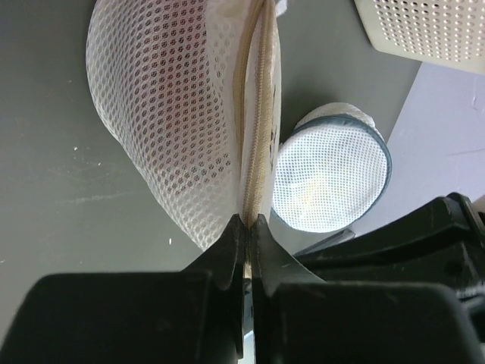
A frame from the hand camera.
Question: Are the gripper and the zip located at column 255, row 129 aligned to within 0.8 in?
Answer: Nope.

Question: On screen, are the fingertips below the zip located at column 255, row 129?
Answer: Yep.

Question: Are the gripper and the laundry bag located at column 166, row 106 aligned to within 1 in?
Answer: Nope.

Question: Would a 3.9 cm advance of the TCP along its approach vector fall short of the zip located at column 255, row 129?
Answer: Nope.

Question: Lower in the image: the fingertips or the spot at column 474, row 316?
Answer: The spot at column 474, row 316.

